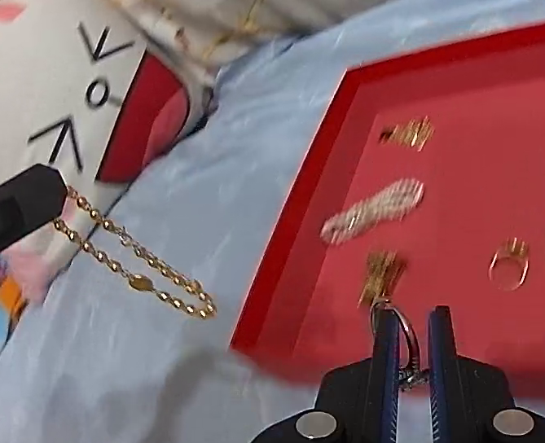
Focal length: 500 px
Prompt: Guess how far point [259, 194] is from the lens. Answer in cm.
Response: It's 44.0 centimeters away.

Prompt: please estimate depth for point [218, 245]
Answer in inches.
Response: I'd say 16.8 inches.

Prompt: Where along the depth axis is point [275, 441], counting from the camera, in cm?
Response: 7.9 centimeters or so.

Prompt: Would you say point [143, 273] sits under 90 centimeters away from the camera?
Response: yes

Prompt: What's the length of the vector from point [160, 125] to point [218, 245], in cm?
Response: Somewhere around 28.5 centimeters.

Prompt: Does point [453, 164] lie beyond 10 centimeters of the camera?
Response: yes

